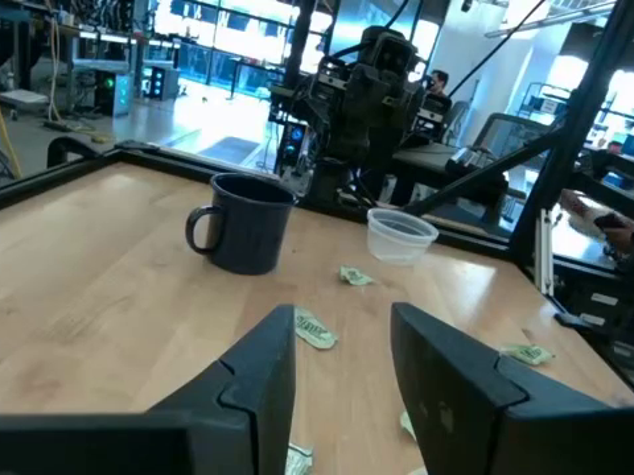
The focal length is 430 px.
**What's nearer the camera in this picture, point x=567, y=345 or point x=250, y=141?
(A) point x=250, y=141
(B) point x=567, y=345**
B

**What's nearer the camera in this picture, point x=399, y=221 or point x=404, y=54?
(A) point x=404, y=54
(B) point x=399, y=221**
A

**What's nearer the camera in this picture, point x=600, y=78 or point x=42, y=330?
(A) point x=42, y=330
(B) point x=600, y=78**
A

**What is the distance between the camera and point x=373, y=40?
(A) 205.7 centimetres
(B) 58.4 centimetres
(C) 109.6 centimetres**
B

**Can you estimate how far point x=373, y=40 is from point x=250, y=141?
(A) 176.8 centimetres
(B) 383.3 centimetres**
B

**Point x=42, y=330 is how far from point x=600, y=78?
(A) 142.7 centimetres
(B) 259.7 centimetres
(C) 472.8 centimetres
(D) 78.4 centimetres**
D

